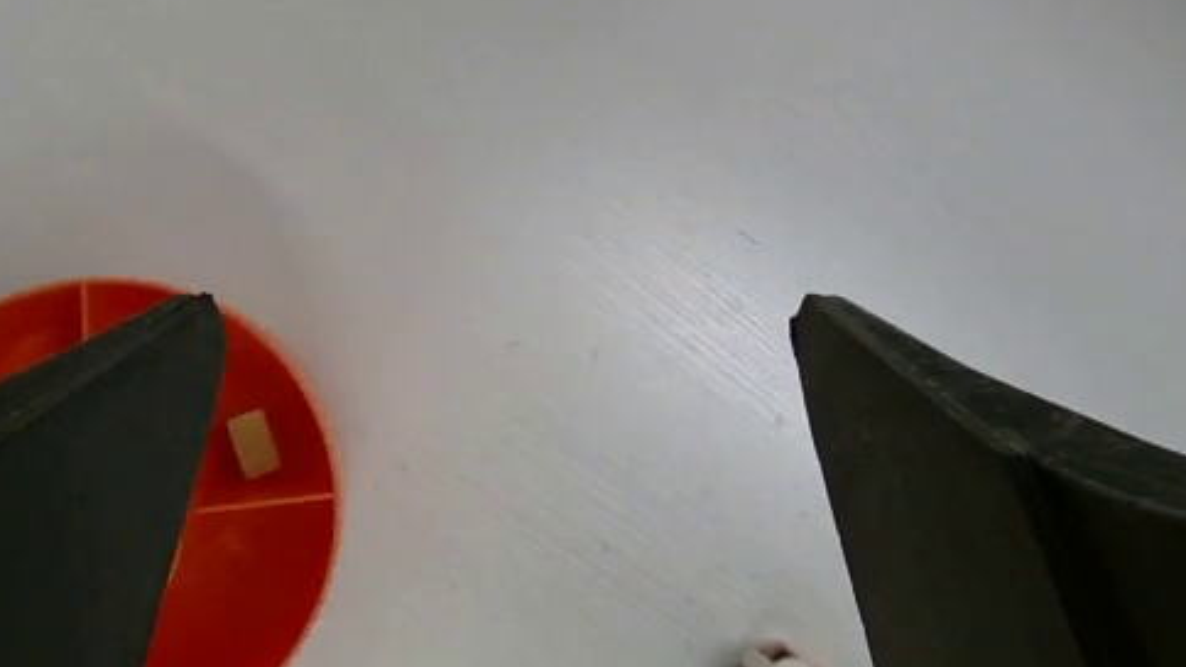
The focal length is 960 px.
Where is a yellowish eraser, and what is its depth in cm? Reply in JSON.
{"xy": [248, 430], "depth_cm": 33.0}
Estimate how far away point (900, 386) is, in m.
0.106
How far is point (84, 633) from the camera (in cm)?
10.4
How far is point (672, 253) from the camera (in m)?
0.424
